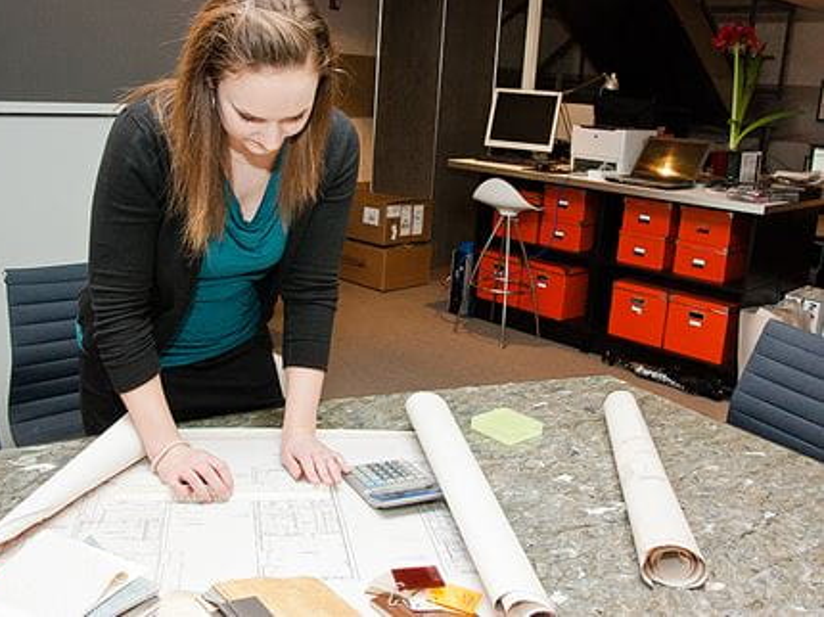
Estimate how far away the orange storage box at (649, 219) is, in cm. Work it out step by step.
Edge pixels: (622, 214), (676, 221)
True size ~ 26.5 cm
Size in pixels = sqrt((676 - 622)**2 + (221 - 214)**2) = 54 px
Focal length ~ 850 px
Distance = focal length * true size / size in pixels = 850 * 26.5 / 54 = 417.1 cm
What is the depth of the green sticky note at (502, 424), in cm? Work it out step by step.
Edge pixels: (478, 414), (536, 438)
True size ~ 11.0 cm
Size in pixels = sqrt((536 - 478)**2 + (438 - 414)**2) = 63 px
Distance = focal length * true size / size in pixels = 850 * 11.0 / 63 = 148.4 cm
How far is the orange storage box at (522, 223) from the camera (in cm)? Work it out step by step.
Edge pixels: (527, 188), (527, 244)
True size ~ 31.2 cm
Size in pixels = 244 - 188 = 56 px
Distance = focal length * true size / size in pixels = 850 * 31.2 / 56 = 473.6 cm
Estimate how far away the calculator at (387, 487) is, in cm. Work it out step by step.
Edge pixels: (352, 489), (434, 477)
True size ~ 11.8 cm
Size in pixels = sqrt((434 - 352)**2 + (489 - 477)**2) = 83 px
Distance = focal length * true size / size in pixels = 850 * 11.8 / 83 = 120.8 cm
